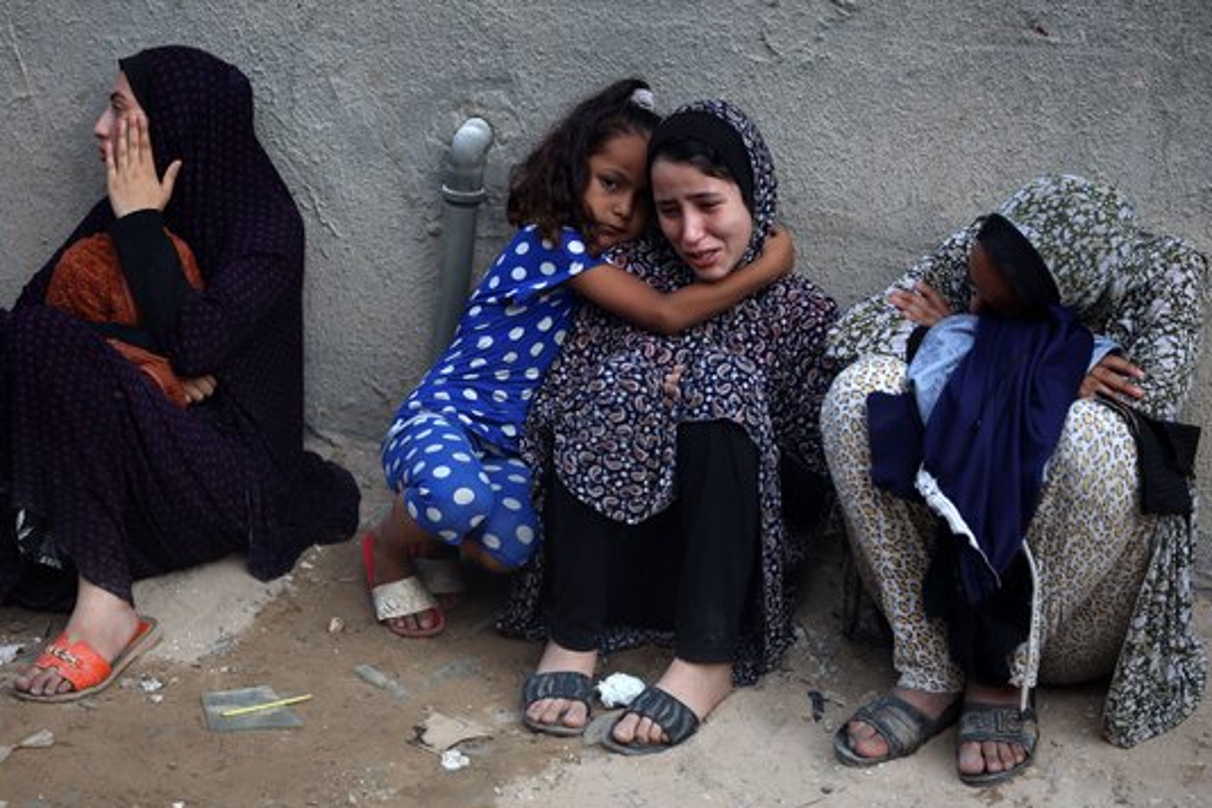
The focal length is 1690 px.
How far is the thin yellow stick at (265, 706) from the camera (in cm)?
369.7
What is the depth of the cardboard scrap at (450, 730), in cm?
360.2
